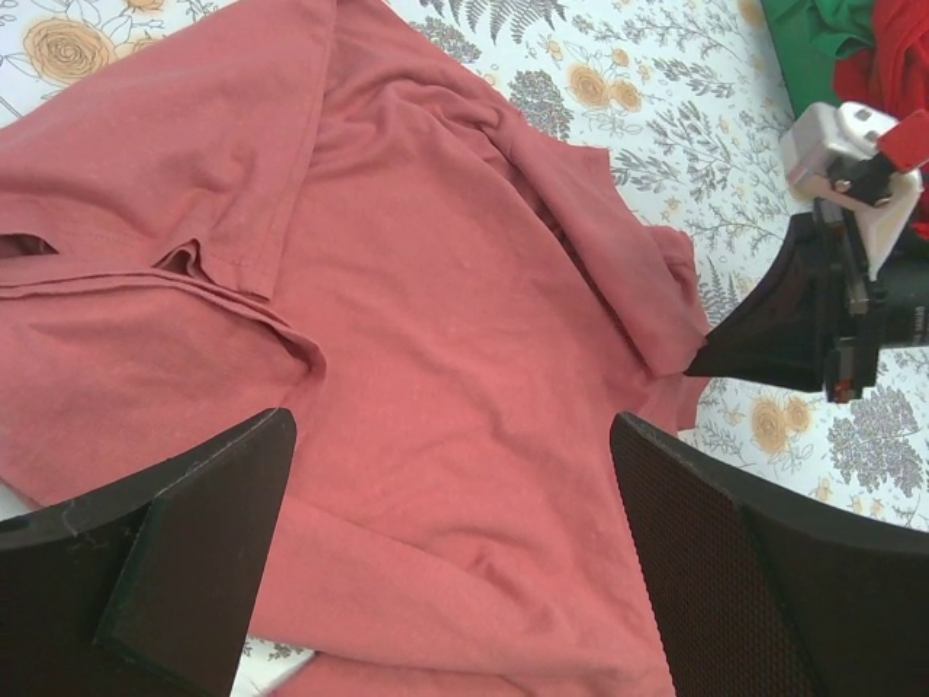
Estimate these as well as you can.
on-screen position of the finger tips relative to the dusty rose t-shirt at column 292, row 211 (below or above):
below
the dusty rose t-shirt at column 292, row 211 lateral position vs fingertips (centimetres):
9 to the left
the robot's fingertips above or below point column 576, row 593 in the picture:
above
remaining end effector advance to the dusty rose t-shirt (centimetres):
19
